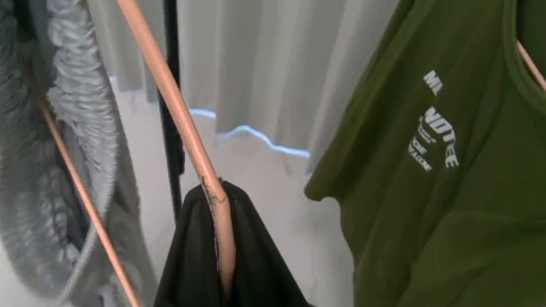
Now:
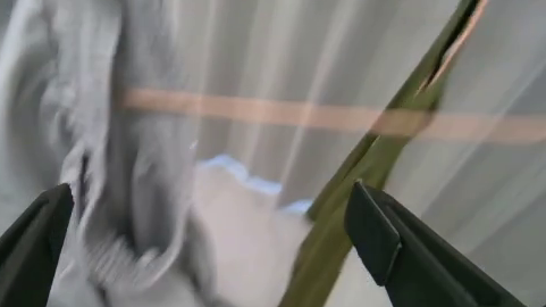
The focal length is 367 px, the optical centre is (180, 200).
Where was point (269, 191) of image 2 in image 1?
[299, 154]
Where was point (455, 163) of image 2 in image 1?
hidden
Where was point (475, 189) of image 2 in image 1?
hidden
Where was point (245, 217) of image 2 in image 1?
[277, 185]
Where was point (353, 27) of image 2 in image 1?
out of view
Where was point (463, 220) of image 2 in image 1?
hidden
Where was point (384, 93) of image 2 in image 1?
hidden
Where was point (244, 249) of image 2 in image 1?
[280, 219]
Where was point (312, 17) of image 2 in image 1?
out of view
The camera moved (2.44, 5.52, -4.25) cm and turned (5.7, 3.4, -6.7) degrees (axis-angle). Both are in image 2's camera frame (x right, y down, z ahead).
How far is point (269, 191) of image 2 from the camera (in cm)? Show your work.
Match in image 1: (299, 154)
Lens distortion: small
Corrected for the turn = (299, 154) rotated by (-5.7, -3.4, 6.7) degrees = (277, 204)
Parallax in y = 204 - 191 = 13 px
Pixels from centre = 204 - 200 = 4 px
Depth = (focal length * move down - pixels from centre * move ahead) / parallax = (367 * 5.52 - 4 * (-4.25)) / 13 = (2025.84 - (-17)) / 13 = 2042.84 / 13 = 157.1 cm
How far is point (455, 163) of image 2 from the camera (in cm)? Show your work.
Match in image 1: hidden, so can't triangulate
Estimated depth ≈ 103.6 cm
